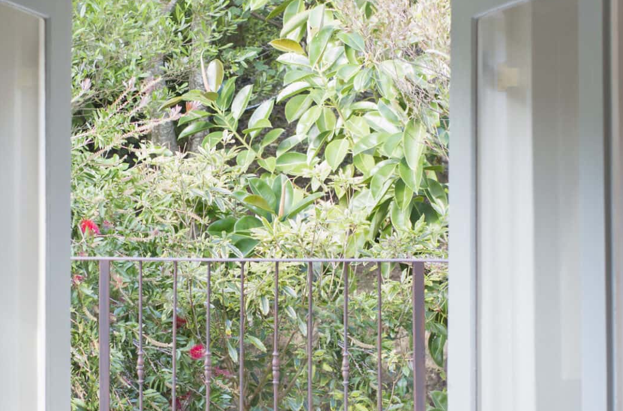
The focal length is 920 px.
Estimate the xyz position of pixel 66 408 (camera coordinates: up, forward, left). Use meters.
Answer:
(-0.60, 2.66, 0.72)

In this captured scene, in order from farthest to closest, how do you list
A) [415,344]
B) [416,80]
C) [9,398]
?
[416,80] > [415,344] > [9,398]

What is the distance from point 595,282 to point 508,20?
814 millimetres

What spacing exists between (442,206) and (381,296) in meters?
0.57

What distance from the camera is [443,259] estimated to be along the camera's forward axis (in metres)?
4.15

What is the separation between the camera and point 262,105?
16.7ft

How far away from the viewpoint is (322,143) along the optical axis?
5039 mm

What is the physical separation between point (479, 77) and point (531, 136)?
24cm

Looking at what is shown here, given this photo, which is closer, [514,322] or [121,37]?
[514,322]

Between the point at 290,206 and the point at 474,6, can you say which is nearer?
the point at 474,6

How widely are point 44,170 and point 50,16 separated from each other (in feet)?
1.47

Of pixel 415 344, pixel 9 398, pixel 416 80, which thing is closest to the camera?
pixel 9 398

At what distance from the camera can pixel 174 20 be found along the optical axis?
17.6 feet

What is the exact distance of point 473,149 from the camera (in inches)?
108

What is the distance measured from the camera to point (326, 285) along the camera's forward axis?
484cm

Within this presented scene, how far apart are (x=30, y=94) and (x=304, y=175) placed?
249cm

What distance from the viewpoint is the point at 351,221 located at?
490 centimetres

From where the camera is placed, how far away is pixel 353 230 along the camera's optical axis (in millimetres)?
4919

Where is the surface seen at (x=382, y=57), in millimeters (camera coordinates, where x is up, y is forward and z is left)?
(767, 4870, -361)

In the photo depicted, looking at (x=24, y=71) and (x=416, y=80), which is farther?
(x=416, y=80)

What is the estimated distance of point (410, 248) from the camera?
4.87 m

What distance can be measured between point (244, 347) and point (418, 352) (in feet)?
3.60

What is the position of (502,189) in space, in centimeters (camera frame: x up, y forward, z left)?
(5, 272, -55)
